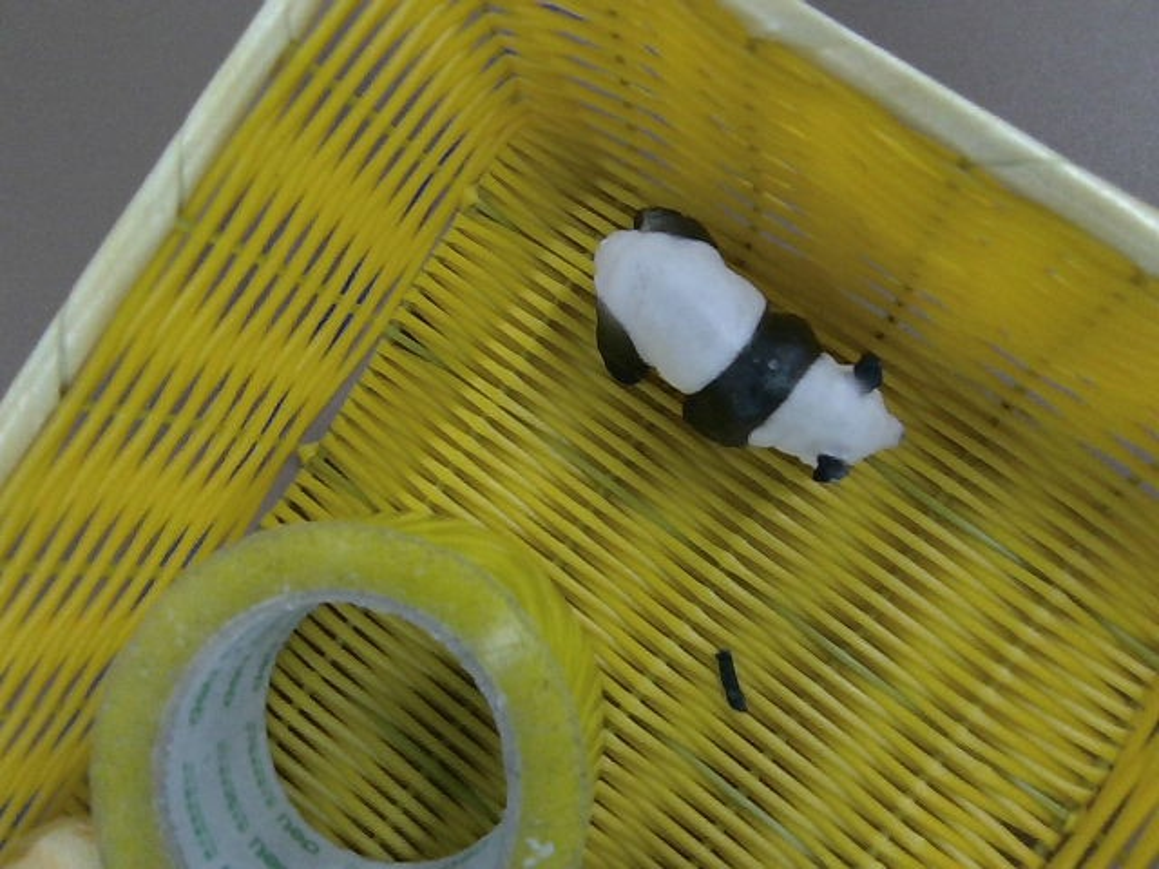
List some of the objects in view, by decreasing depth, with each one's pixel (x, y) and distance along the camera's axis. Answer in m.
- yellow woven basket: [354, 281]; 0.226 m
- small black plastic piece: [734, 696]; 0.222 m
- small black plastic piece: [618, 353]; 0.213 m
- small black plastic piece: [670, 221]; 0.206 m
- clear yellow tape roll: [183, 773]; 0.197 m
- small black plastic piece: [868, 372]; 0.186 m
- small black plastic piece: [828, 469]; 0.186 m
- small black plastic piece: [781, 348]; 0.184 m
- panda figurine: [750, 373]; 0.183 m

